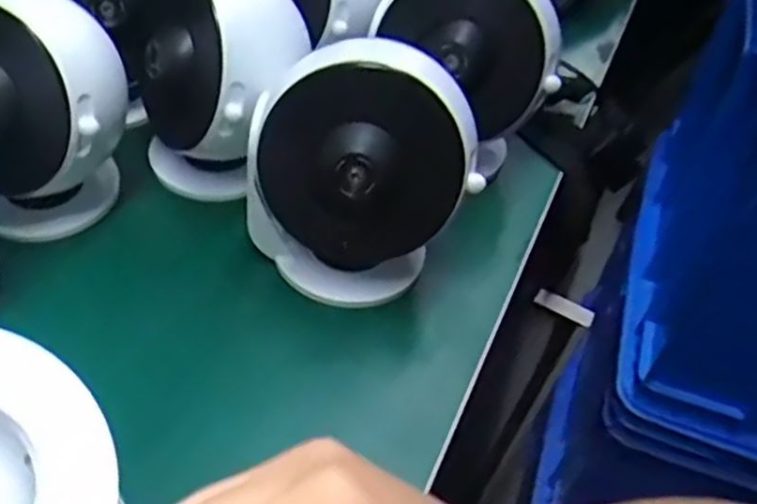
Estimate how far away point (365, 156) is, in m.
0.318
